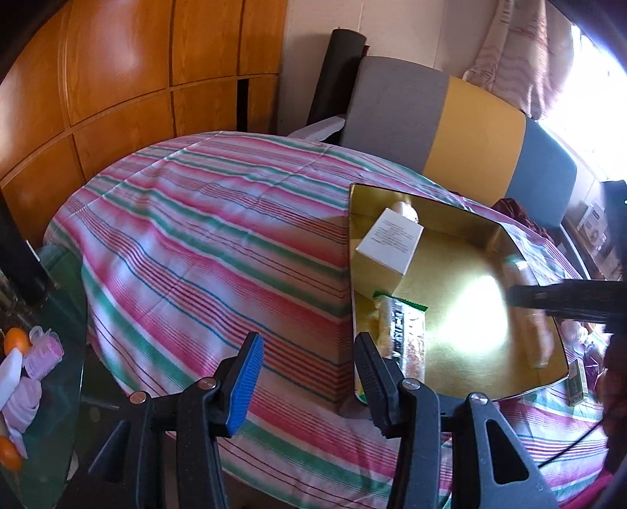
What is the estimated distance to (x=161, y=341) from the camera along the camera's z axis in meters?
0.189

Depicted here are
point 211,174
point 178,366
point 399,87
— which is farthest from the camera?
point 399,87

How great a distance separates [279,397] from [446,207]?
13.26 inches

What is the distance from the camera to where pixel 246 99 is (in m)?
0.903

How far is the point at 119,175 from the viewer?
41.0 centimetres

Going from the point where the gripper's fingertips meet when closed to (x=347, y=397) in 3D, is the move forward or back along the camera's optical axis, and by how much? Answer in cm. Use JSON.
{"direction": "forward", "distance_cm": 4.7}

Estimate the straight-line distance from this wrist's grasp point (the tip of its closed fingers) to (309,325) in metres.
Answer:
0.092

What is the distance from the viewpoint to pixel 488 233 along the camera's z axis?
12.70 inches

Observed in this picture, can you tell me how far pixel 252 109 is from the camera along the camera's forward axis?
980mm

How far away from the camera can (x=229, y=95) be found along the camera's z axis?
0.817 m

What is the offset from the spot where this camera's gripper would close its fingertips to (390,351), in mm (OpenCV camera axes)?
(66, 28, 47)

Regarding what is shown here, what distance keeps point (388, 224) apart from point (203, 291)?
207mm

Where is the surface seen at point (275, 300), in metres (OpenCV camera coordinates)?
(-0.033, 0.027, 0.237)

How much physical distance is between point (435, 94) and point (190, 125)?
983 millimetres

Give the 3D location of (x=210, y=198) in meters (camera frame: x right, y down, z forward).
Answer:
(-0.156, -0.119, 0.350)

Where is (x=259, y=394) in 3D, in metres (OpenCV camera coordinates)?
(-0.039, 0.096, 0.173)

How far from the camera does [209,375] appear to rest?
0.176 m

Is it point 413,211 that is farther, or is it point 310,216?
point 310,216

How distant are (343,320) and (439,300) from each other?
0.409ft

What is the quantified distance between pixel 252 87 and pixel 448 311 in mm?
1219

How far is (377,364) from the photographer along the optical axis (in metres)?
0.085

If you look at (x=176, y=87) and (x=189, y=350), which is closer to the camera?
(x=189, y=350)

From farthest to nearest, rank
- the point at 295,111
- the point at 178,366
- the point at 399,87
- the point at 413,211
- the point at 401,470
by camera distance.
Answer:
the point at 295,111 > the point at 399,87 > the point at 413,211 > the point at 178,366 > the point at 401,470

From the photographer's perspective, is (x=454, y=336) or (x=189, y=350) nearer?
(x=189, y=350)

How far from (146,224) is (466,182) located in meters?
1.067

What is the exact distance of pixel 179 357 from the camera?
0.183 m

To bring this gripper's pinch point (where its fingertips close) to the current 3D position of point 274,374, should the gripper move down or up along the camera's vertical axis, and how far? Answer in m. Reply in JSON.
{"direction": "down", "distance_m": 0.049}
